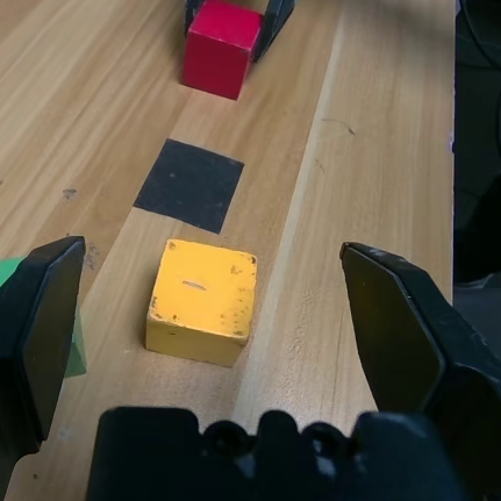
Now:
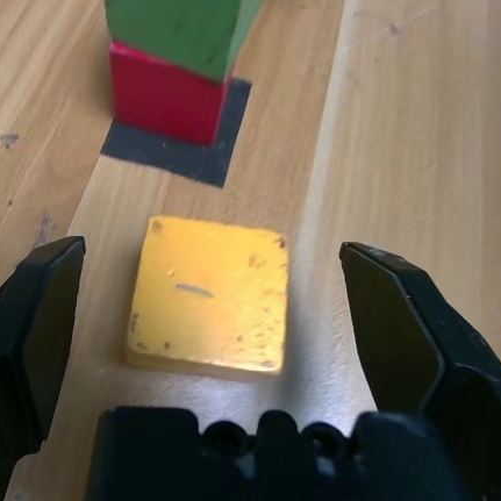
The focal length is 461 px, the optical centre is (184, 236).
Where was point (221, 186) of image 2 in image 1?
[218, 233]
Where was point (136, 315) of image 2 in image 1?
[155, 297]
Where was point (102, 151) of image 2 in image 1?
[134, 204]
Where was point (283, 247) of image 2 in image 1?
[254, 262]
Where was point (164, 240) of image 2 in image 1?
[176, 253]
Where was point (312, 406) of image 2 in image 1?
[276, 386]
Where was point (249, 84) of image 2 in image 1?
[242, 164]
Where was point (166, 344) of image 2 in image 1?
[174, 316]
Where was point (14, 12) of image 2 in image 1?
[78, 107]
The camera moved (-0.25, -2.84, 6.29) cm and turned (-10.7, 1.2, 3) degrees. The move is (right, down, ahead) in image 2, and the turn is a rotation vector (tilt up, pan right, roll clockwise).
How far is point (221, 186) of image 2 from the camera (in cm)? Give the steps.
Match in image 1: (218, 233)
Lens distortion: small
With the camera's turn undone = (218, 233) rotated by (10.7, -1.2, -3) degrees = (206, 144)
Disparity in y = 144 - 186 = -42 px
Pixels from centre = 144 - 236 = -92 px
Depth = (focal length × move down - pixels from centre × move ahead) / disparity = (461 × (-2.84) - (-92) × 6.29) / (-42) = (-1309.24 - (-578.68)) / (-42) = -730.56 / (-42) = 17.4 cm
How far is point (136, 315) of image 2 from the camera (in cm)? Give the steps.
Match in image 1: (155, 297)
Lens distortion: small
With the camera's turn undone = (155, 297) rotated by (10.7, -1.2, -3) degrees = (146, 212)
Disparity in y = 212 - 315 = -103 px
Pixels from centre = 212 - 236 = -24 px
Depth = (focal length × move down - pixels from centre × move ahead) / disparity = (461 × (-2.84) - (-24) × 6.29) / (-103) = (-1309.24 - (-150.96)) / (-103) = -1158.28 / (-103) = 11.2 cm
